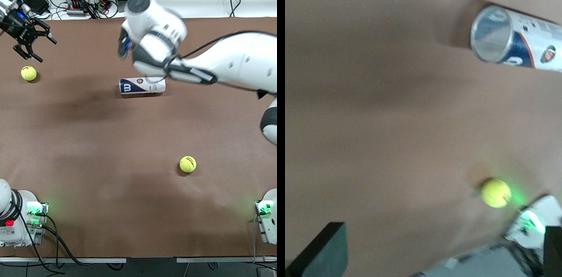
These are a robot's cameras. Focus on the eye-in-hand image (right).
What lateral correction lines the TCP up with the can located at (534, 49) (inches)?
4.1 inches right
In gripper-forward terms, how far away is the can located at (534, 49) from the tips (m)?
~0.318 metres
